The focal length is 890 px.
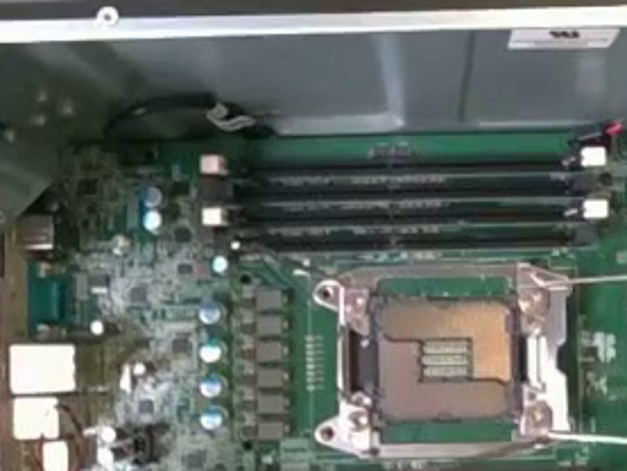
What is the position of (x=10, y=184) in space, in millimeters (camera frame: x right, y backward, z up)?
(-97, -307, 16)

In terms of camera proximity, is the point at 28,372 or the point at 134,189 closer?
the point at 28,372

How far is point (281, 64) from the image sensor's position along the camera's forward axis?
0.899 ft

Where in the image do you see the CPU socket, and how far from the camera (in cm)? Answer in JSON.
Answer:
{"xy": [444, 356], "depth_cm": 35.0}

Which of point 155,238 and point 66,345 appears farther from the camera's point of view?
point 155,238

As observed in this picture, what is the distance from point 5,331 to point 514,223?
0.650 feet

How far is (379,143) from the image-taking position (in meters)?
0.365

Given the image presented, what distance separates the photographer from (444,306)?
353 mm

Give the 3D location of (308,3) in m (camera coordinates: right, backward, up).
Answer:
(0.000, -0.217, 0.054)

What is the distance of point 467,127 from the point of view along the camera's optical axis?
1.159ft

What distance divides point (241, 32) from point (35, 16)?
0.049 m

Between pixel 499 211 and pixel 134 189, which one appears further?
pixel 134 189

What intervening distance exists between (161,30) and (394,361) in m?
0.177

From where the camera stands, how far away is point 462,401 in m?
0.347

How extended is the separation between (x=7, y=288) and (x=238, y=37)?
174mm

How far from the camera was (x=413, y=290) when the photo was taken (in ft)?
1.168

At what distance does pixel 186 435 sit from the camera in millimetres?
362

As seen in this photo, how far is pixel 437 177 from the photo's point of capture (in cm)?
35.8
